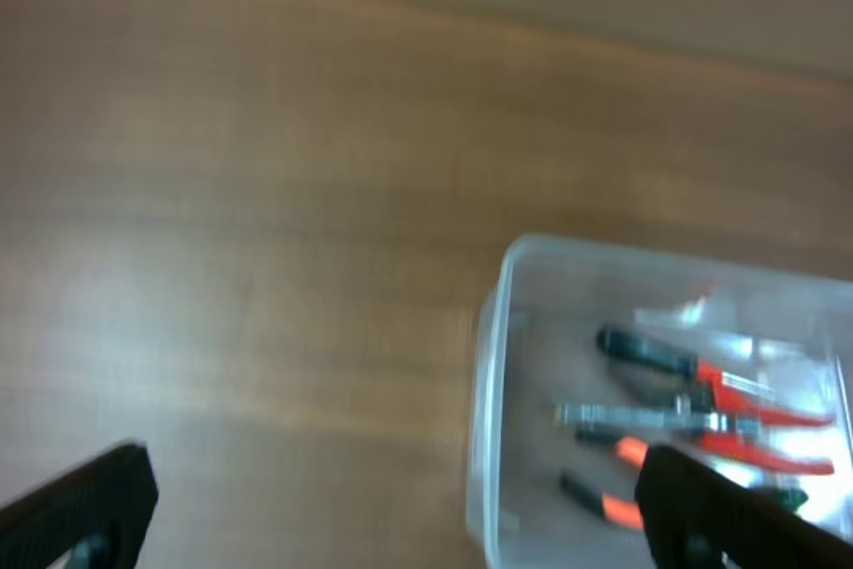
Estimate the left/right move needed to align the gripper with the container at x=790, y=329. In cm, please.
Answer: right: 30.0 centimetres
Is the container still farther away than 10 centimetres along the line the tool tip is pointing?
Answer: yes
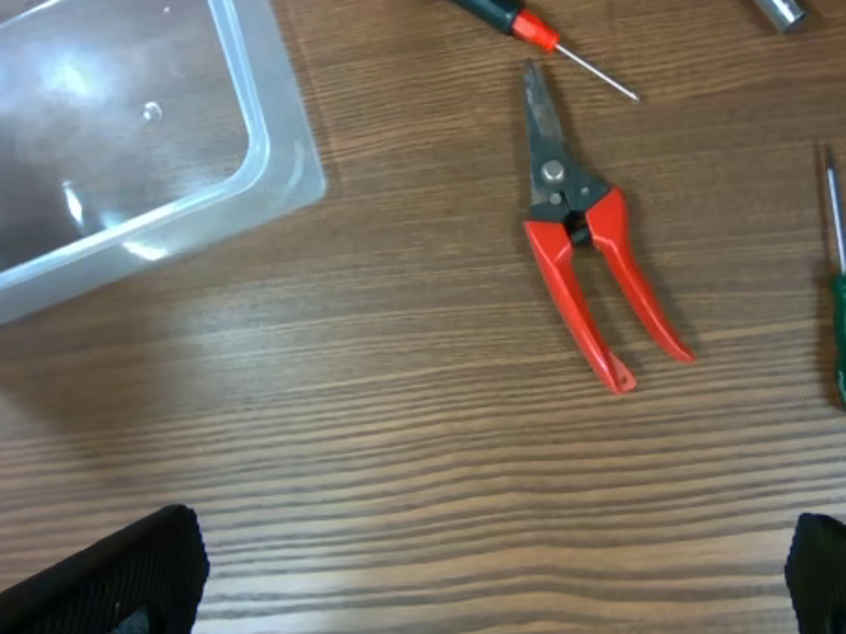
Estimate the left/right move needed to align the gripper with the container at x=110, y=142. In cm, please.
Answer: left: 22.0 centimetres
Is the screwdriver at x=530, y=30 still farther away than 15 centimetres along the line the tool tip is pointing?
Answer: yes
